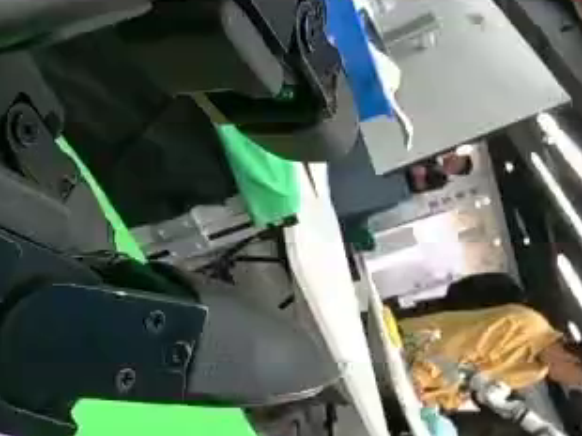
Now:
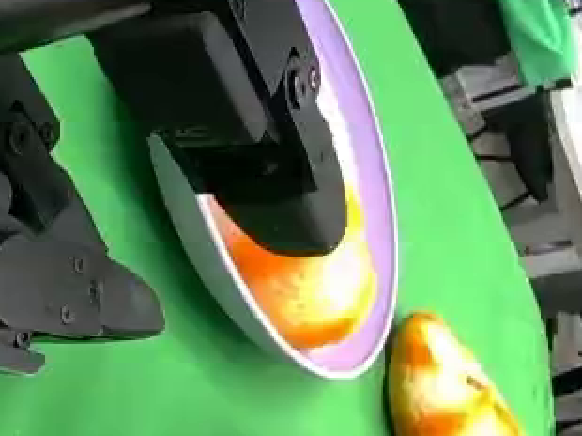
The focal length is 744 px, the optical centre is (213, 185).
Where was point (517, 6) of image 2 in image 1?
[240, 151]
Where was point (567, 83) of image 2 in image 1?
[295, 220]
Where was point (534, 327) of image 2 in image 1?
out of view
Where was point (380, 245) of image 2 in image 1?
out of view
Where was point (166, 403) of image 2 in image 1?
out of view
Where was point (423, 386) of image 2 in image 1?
out of view
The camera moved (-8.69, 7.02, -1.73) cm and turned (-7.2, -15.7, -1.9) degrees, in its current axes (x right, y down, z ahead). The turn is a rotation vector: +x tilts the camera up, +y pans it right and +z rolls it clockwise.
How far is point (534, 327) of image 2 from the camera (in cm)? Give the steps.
Same point in image 1: out of view, so can't triangulate
Estimated depth: about 75.0 cm
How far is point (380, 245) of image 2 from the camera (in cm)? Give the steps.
Same point in image 1: out of view, so can't triangulate
Estimated depth: about 36.9 cm
